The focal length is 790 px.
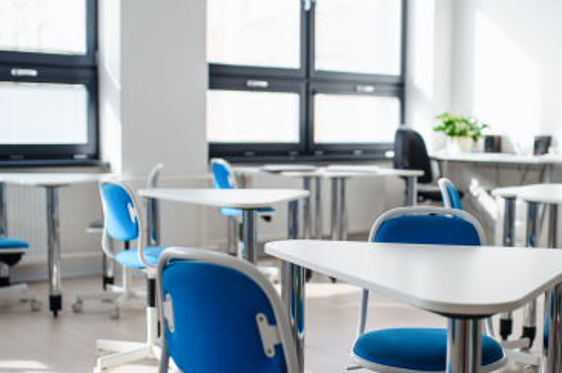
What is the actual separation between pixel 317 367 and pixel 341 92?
4.43 meters

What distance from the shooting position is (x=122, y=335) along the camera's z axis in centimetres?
435

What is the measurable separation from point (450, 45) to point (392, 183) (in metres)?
1.56

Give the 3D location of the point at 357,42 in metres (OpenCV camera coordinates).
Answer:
(0.76, -1.45, 7.93)

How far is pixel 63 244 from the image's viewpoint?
6.02 m

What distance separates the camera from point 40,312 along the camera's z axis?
4.94 m

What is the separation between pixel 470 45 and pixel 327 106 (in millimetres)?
1597

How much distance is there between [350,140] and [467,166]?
1.21 metres

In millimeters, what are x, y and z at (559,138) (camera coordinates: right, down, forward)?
(2539, -437, 7042)

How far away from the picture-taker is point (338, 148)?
782cm

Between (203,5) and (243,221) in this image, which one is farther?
(203,5)

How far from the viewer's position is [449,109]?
8115mm

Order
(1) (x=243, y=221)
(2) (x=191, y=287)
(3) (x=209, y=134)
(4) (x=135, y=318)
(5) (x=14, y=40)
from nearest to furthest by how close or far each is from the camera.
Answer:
(2) (x=191, y=287)
(1) (x=243, y=221)
(4) (x=135, y=318)
(5) (x=14, y=40)
(3) (x=209, y=134)

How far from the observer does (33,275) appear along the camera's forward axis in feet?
19.4

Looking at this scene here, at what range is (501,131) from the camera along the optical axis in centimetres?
760

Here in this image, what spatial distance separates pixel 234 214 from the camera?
19.2ft

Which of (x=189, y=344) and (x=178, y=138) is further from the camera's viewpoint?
(x=178, y=138)

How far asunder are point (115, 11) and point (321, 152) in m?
2.55

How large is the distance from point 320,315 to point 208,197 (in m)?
1.27

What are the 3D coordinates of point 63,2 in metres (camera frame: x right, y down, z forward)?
(-1.62, -1.38, 6.13)

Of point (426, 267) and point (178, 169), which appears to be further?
point (178, 169)

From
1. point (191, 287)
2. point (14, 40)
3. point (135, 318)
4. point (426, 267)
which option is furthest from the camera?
point (14, 40)

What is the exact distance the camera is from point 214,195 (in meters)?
4.08
